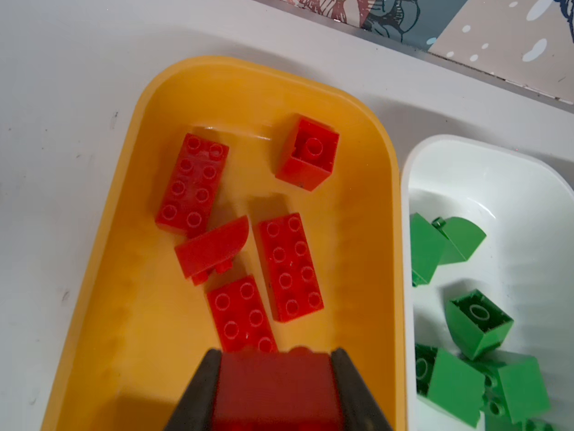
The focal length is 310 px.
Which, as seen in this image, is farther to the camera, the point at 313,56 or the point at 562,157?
the point at 562,157

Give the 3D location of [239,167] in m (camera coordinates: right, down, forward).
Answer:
(-0.037, -0.035, 0.236)

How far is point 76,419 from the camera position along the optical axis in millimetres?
144

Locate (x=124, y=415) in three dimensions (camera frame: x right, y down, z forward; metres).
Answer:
(-0.095, 0.107, 0.186)

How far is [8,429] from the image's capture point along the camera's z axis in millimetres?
172

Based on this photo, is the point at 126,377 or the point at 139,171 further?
the point at 126,377

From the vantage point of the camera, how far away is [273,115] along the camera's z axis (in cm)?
22.2

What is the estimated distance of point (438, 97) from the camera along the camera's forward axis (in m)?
0.322

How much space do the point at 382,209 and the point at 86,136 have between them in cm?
21.2

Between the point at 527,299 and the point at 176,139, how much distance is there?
12.19 inches

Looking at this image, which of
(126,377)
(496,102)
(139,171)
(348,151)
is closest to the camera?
(139,171)

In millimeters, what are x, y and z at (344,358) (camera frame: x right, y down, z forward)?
(16, 37, 92)

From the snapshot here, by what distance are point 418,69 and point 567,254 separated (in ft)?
0.663

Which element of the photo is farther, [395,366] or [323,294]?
[323,294]

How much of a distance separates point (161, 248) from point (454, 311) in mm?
224

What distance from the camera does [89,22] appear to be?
9.02 inches

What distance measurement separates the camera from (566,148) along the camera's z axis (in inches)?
14.24

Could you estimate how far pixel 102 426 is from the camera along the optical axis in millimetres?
176

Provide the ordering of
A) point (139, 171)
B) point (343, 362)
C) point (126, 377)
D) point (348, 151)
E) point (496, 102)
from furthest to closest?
1. point (496, 102)
2. point (348, 151)
3. point (126, 377)
4. point (139, 171)
5. point (343, 362)

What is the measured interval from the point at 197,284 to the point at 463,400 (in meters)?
0.187

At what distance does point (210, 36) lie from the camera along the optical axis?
25.8 centimetres

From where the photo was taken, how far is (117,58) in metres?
0.230
